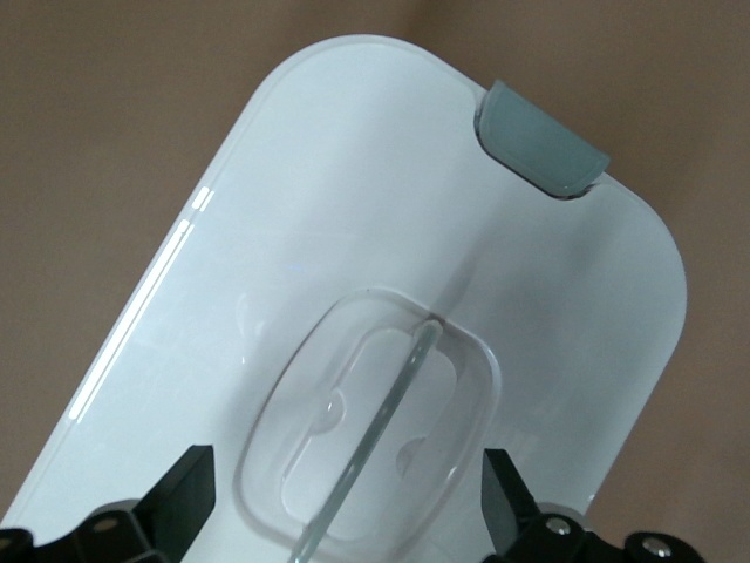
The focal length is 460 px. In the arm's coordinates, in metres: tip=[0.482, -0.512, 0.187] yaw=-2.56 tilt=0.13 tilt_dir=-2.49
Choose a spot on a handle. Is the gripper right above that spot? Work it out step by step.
Handle: pixel (377, 428)
Spot straight below the gripper: (343, 412)
Offset right in the picture: about 0.016 m
Offset up in the picture: about -0.008 m
Picture right, in the arm's axes = (cos(yaw), sin(yaw)) = (cos(-2.56), sin(-2.56)) = (-0.836, -0.549)
Picture up, in the arm's axes = (-sin(yaw), cos(yaw)) = (0.549, -0.836)
Move = offset right * picture right + offset up * picture up = 0.016 * (-0.836, -0.549) + (-0.008) * (0.549, -0.836) = (-0.018, -0.002) m
Goal = tip + move = (0.482, -0.512) + (-0.018, -0.002) = (0.464, -0.514) m
Distance to move = sqrt((-0.018)^2 + (-0.002)^2) = 0.018 m
Lined up (within 0.02 m)? 0.018 < 0.02, so yes
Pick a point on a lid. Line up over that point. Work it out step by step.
Lid: pixel (353, 211)
Spot straight below the gripper: (343, 412)
Offset right in the picture: about 0.007 m
Offset up in the picture: about 0.093 m
Picture right, in the arm's axes = (cos(yaw), sin(yaw)) = (cos(-2.56), sin(-2.56)) = (-0.836, -0.549)
Picture up, in the arm's axes = (-sin(yaw), cos(yaw)) = (0.549, -0.836)
Move = offset right * picture right + offset up * picture up = 0.007 * (-0.836, -0.549) + 0.093 * (0.549, -0.836) = (0.045, -0.082) m
Goal = tip + move = (0.482, -0.512) + (0.045, -0.082) = (0.527, -0.594) m
Distance to move = sqrt(0.045^2 + (-0.082)^2) = 0.094 m
Lined up already (within 0.02 m)? 0.094 >= 0.02, so no
